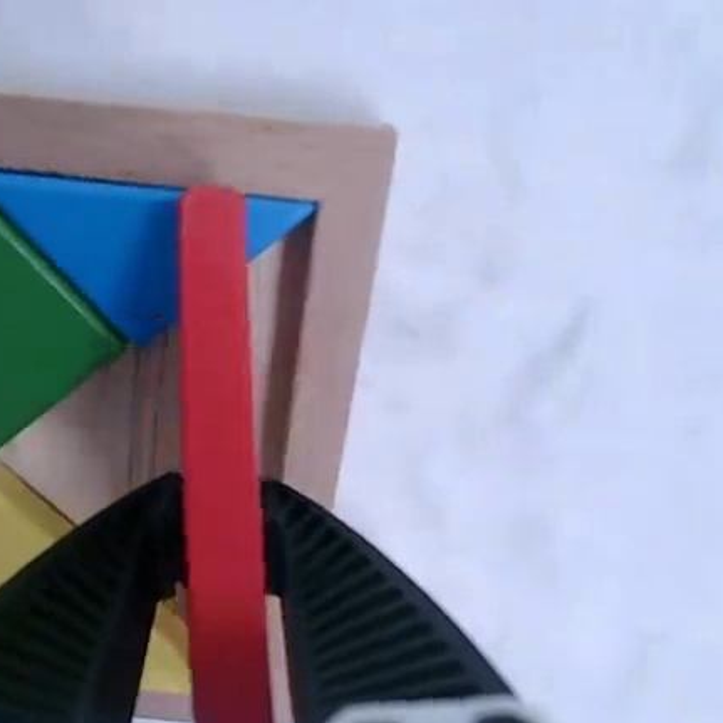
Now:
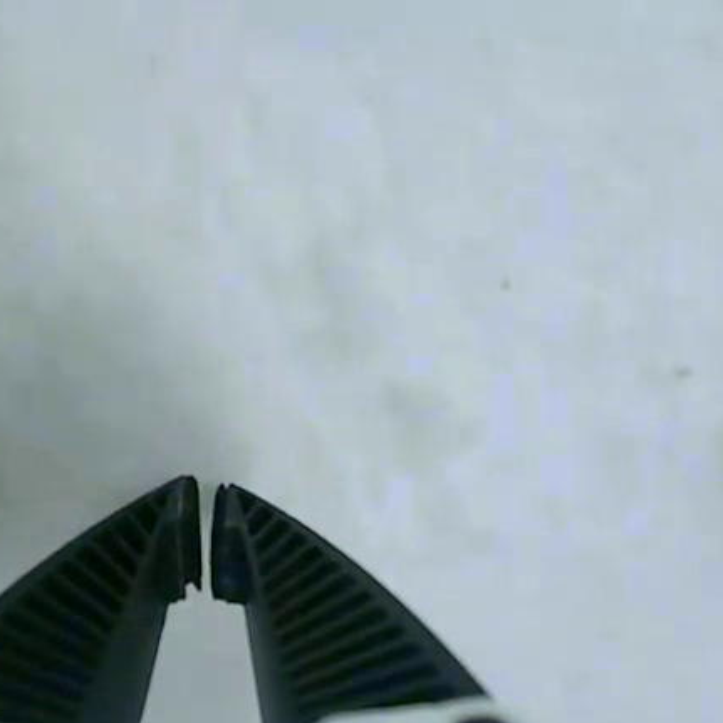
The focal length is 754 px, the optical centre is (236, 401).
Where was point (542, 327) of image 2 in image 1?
out of view
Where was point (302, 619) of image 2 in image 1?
on the gripper
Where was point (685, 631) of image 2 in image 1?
out of view
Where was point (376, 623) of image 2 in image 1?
on the gripper
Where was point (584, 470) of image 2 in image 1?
out of view
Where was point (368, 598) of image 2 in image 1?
on the gripper
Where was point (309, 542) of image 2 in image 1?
on the gripper
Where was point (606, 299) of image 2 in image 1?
out of view
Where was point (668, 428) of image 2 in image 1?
out of view
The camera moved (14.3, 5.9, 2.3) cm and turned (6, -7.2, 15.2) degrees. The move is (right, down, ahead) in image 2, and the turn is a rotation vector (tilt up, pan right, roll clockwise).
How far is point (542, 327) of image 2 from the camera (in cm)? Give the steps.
Match in image 1: out of view, so can't triangulate
Depth ≈ 11.1 cm
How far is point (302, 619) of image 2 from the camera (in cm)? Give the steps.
Match in image 1: it moves with the camera, so can't triangulate
Depth ≈ 9.6 cm
